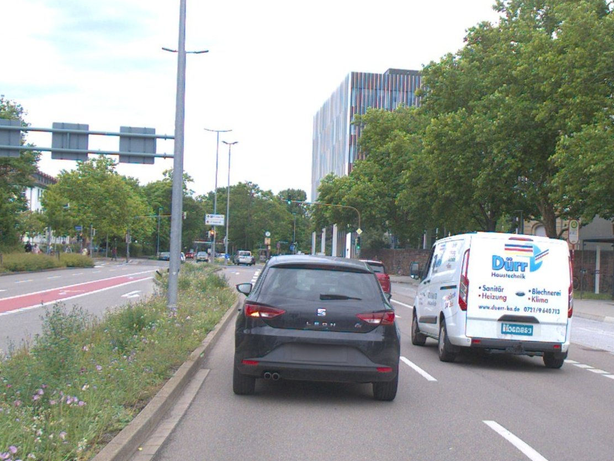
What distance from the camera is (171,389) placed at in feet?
28.9

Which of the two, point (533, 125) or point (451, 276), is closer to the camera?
point (451, 276)

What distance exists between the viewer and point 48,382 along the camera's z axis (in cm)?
732

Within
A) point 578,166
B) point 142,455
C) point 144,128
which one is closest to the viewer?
point 142,455

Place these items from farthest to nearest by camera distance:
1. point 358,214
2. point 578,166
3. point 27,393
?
point 358,214
point 578,166
point 27,393

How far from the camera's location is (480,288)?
12750 millimetres

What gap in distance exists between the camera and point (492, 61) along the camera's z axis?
55337 millimetres

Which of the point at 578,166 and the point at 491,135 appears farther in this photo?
the point at 491,135

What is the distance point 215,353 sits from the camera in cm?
1300

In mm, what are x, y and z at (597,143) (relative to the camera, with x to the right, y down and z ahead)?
(13094, -3711, 39617)

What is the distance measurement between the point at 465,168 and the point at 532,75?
6.08m

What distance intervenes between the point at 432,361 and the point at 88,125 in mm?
35346

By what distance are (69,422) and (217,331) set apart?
28.9 ft

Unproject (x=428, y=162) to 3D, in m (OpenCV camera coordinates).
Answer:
(6.91, -3.70, 50.27)

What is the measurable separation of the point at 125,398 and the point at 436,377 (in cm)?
476

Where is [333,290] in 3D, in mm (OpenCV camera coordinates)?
(253, 537, 8412)

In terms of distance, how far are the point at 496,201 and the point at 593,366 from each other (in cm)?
4625

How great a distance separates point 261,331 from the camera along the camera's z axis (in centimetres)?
832

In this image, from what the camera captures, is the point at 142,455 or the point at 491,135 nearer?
the point at 142,455

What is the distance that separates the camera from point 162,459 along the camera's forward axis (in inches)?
256

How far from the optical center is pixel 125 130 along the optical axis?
4587 cm

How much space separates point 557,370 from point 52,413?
8.54 meters

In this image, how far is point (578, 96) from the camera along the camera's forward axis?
135ft
